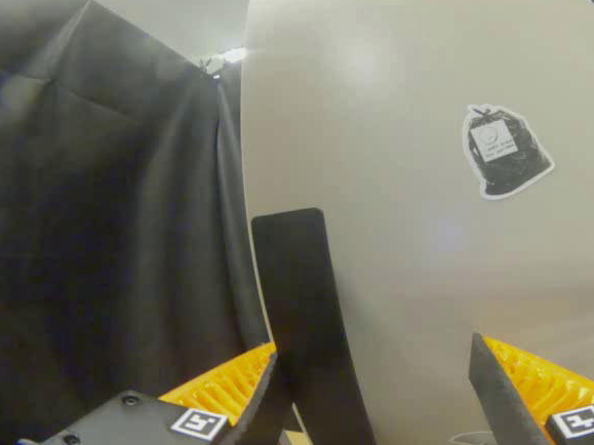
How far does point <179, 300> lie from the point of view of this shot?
Approx. 788 mm
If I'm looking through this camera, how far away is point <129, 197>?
Approx. 733 mm
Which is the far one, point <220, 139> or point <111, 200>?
Point <220, 139>
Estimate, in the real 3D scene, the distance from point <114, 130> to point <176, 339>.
Approx. 572 mm
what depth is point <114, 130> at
Approx. 690 mm
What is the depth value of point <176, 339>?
Approx. 745 mm
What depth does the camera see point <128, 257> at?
Approx. 704 mm
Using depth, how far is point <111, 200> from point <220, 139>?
Approx. 429 mm
